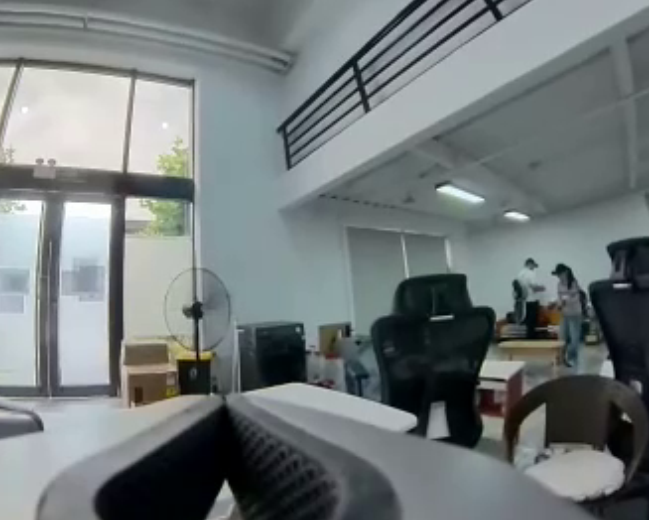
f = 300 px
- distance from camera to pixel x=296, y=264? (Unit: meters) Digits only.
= 4.360
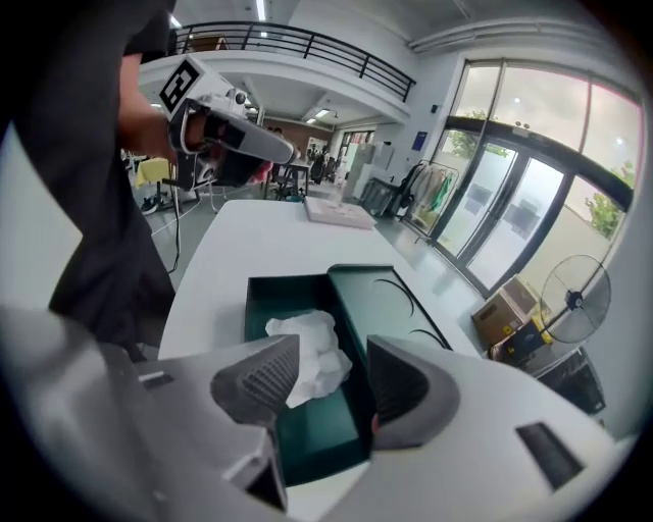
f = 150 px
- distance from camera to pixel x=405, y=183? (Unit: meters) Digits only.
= 2.930
